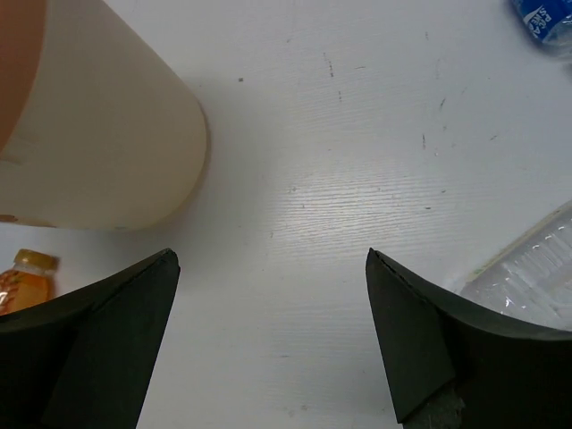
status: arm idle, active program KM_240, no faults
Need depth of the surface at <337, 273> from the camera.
about 363 millimetres
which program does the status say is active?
KM_240
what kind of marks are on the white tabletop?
It has small dark scuffs and faint scratches scattered across it.
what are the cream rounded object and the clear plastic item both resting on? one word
Table
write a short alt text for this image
Wrist-camera view of two black gripper fingers over a scuffed white surface with several objects around the edges.
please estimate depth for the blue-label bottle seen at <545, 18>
about 305 millimetres
